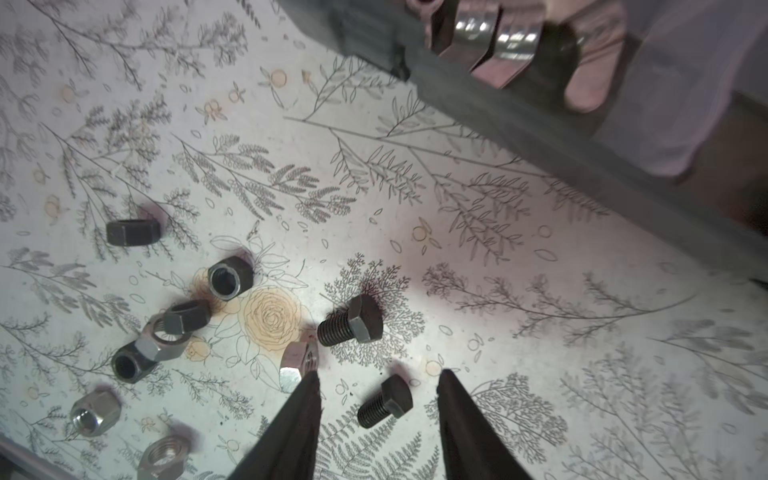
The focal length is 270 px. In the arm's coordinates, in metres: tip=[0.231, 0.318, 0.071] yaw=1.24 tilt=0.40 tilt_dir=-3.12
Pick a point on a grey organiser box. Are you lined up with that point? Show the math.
Grey organiser box: at (369, 29)
Going straight down, the gripper lands at: (392, 319)
Error right in the image ≈ -0.004 m
Error up in the image ≈ 0.115 m
Image right, in the arm's axes = (cos(yaw), sin(yaw)) = (cos(1.24), sin(1.24)) = (0.325, 0.946)
Image up, in the arm's axes = (-sin(yaw), cos(yaw)) = (-0.946, 0.325)
Move = error right × image right + error up × image up = -0.004 × (0.325, 0.946) + 0.115 × (-0.946, 0.325) = (-0.110, 0.034) m
New position = tip + move = (0.231, 0.318) + (-0.110, 0.034) = (0.121, 0.352) m
Distance to move = √((-0.110)² + 0.034²) = 0.115 m
Lined up (within 0.02 m)? 0.115 ≥ 0.02, so no
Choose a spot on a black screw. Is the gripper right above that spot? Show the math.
Black screw: at (393, 401)
Going straight down, the gripper lands at: (392, 319)
Error right in the image ≈ 0.001 m
Error up in the image ≈ -0.034 m
Image right, in the arm's axes = (cos(yaw), sin(yaw)) = (cos(1.24), sin(1.24)) = (0.325, 0.946)
Image up, in the arm's axes = (-sin(yaw), cos(yaw)) = (-0.946, 0.325)
Move = error right × image right + error up × image up = 0.001 × (0.325, 0.946) + (-0.034) × (-0.946, 0.325) = (0.032, -0.010) m
New position = tip + move = (0.231, 0.318) + (0.032, -0.010) = (0.263, 0.308) m
Distance to move = √(0.032² + (-0.010)²) = 0.034 m
Lined up (within 0.02 m)? 0.034 ≥ 0.02, so no
